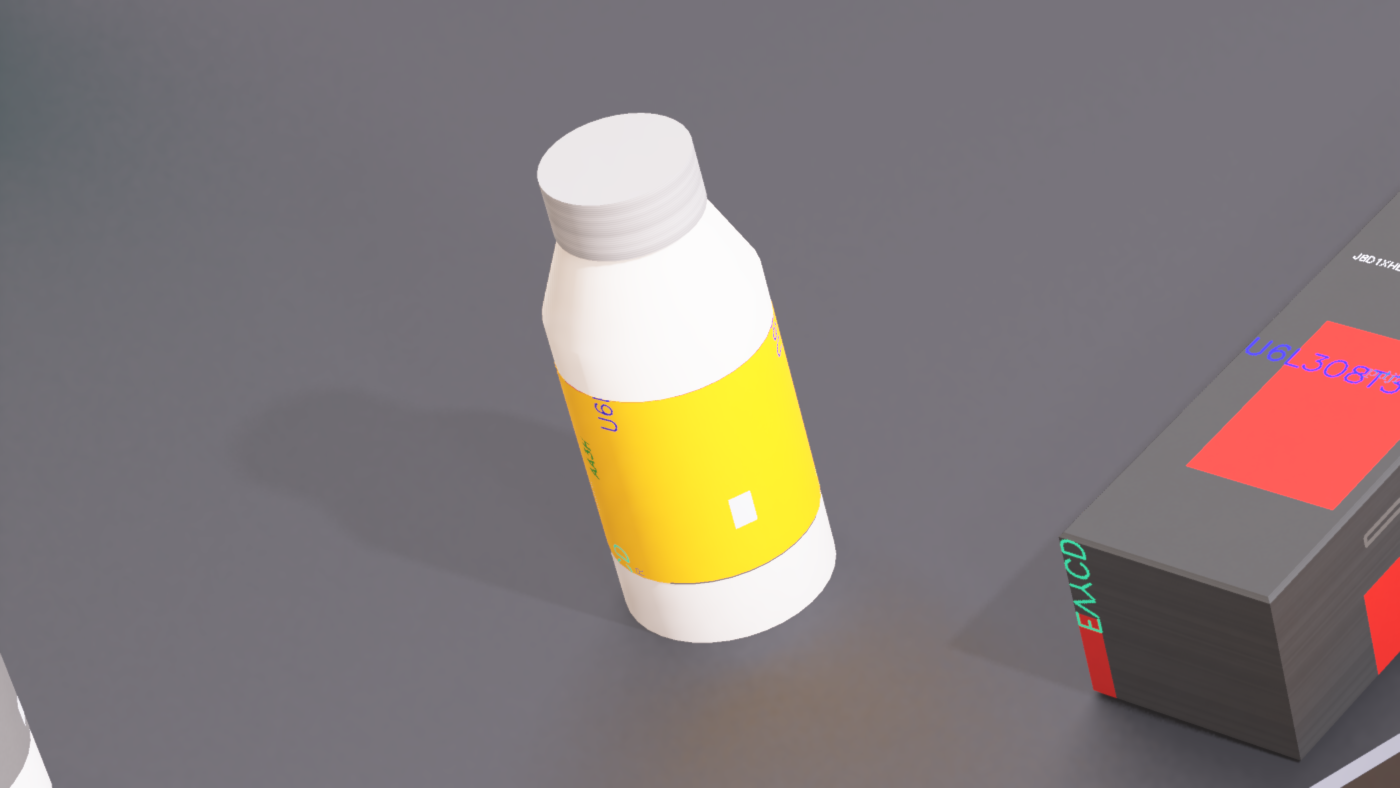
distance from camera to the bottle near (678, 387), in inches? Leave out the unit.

36.8

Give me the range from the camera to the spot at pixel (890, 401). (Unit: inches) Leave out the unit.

40.3

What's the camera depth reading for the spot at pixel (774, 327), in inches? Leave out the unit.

37.4

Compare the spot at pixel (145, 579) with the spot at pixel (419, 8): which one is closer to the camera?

spot at pixel (145, 579)

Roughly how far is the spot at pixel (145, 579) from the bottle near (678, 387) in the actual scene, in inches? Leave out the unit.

6.0

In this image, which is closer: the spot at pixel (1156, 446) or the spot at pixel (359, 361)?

spot at pixel (1156, 446)

